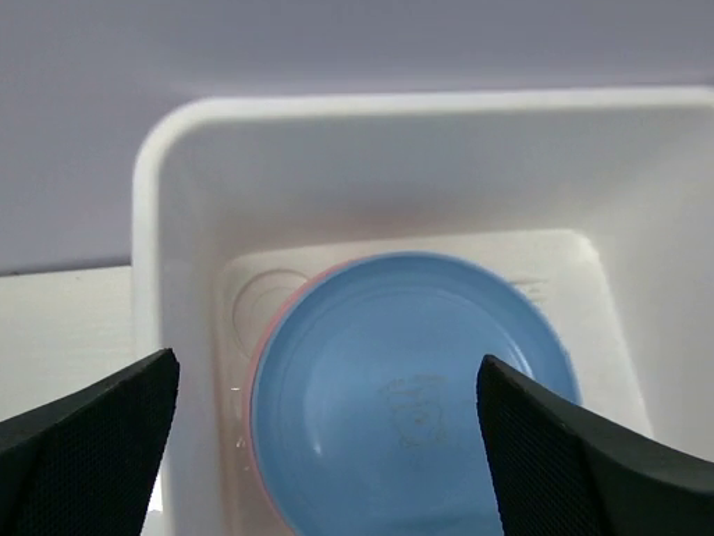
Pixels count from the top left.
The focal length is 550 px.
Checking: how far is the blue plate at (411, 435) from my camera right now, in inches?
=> 13.3
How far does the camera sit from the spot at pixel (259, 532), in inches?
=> 13.0
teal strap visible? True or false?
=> false
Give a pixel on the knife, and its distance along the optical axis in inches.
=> no knife in this image
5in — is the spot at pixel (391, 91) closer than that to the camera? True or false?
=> false
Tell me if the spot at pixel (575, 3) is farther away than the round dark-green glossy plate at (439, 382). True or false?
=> can't see any round dark-green glossy plate
